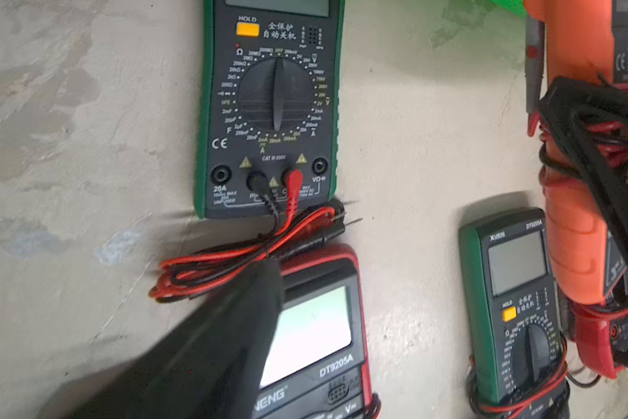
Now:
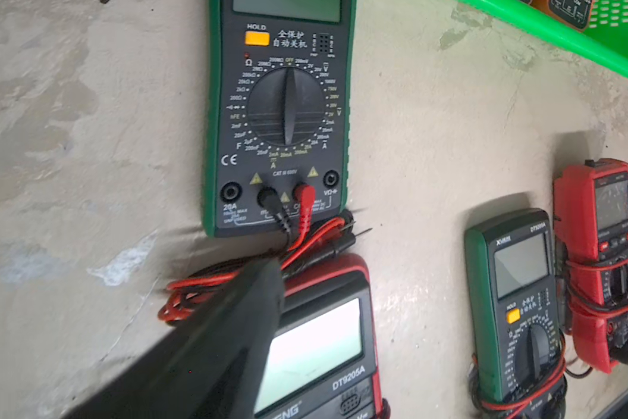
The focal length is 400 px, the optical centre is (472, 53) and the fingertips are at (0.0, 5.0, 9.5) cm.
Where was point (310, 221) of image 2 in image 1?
[298, 205]
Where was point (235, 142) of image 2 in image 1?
[226, 127]
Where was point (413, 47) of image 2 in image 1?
[404, 45]
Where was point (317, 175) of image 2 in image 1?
[305, 161]
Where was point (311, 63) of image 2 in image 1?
[300, 54]
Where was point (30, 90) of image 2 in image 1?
[37, 76]
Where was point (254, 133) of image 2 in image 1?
[244, 119]
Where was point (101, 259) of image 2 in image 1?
[97, 238]
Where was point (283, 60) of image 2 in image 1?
[273, 50]
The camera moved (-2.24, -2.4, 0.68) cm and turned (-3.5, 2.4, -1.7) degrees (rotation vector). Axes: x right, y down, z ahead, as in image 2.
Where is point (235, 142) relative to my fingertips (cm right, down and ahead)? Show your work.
Same point in image 1: (226, 127)
Lens distortion: small
Without the rotation = (226, 127) rotated by (3.5, -2.4, 1.7) degrees = (203, 96)
Shift in y = 96 - 142 = -46 px
Pixels from centre = 96 - 53 = 43 px
Depth = (focal length * move down - pixels from centre * move ahead) / shift = (400 * (-2.4) - 43 * 0.68) / (-46) = (-960 - 29.24) / (-46) = -989.24 / (-46) = 21.5 cm
Right of the camera ~ -12.7 cm
Down from the camera ~ 4.5 cm
From the fingertips = (right, down, depth) - fingertips = (-12.7, 4.5, 21.5) - (0.0, 5.0, 9.5) = (-12.7, -0.5, 12.0) cm
Between the fingers? no
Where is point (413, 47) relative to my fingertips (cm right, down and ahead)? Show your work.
Same point in image 1: (404, 45)
Lens distortion: small
Without the rotation = (404, 45) rotated by (3.5, -2.4, 1.7) degrees = (387, 18)
Shift in y = 18 - 47 = -29 px
Pixels from centre = 18 - 53 = -35 px
Depth = (focal length * move down - pixels from centre * move ahead) / shift = (400 * (-2.4) - (-35) * 0.68) / (-29) = (-960 - (-23.8)) / (-29) = -936.2 / (-29) = 32.3 cm
Right of the camera = (x - centre x) * depth / focal length = (413 - 472) * 32.3 / 400 = -4.8 cm
Down from the camera = (y - centre y) * depth / focal length = (47 - 53) * 32.3 / 400 = -0.5 cm
From the fingertips = (right, down, depth) - fingertips = (-4.8, -0.5, 32.3) - (0.0, 5.0, 9.5) = (-4.8, -5.5, 22.8) cm
Between the fingers? no
